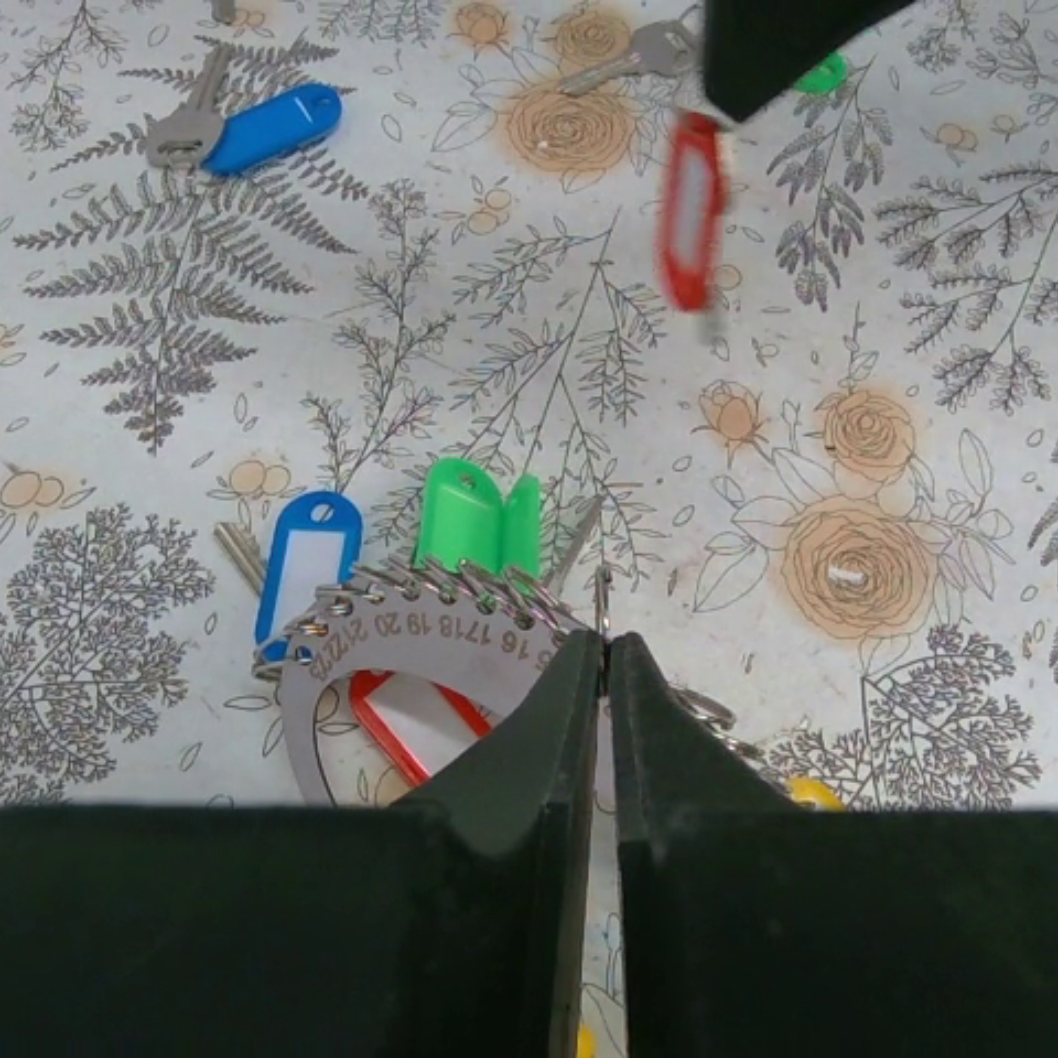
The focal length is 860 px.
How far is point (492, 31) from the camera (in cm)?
29.3
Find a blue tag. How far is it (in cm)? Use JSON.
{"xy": [316, 545], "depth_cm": 22.1}
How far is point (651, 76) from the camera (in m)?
0.288
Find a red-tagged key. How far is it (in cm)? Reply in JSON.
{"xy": [693, 203], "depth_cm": 18.3}
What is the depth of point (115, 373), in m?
0.239
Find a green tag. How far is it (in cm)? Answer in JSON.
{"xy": [481, 527], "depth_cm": 21.5}
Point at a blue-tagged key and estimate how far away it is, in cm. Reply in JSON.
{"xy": [296, 120], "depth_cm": 26.9}
